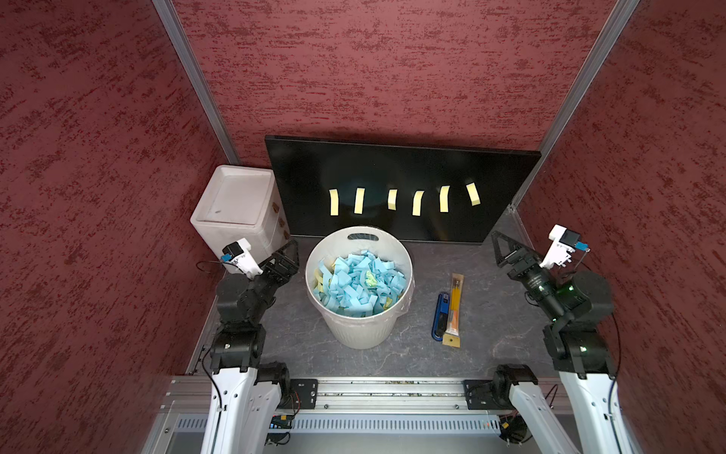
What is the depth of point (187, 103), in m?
0.83
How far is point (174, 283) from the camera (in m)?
0.78
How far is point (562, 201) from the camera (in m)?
0.97
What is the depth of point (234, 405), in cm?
44.9
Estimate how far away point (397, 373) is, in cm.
79.2
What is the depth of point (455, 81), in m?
0.87
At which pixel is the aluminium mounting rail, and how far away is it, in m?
(338, 395), 0.767 m
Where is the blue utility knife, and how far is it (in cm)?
(439, 322), 85.9 cm
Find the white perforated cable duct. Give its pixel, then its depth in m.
(297, 423), 0.716 m
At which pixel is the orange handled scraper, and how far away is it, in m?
(452, 338), 0.845 m
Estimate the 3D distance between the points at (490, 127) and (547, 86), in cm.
19.7
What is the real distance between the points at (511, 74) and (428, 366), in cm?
92.7
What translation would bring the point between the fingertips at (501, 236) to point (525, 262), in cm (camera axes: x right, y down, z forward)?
0.4, 4.7, -8.8
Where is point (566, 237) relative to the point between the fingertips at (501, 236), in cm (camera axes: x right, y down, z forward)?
8.0, -0.3, -9.7
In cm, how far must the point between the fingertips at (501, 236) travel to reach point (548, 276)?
12.8
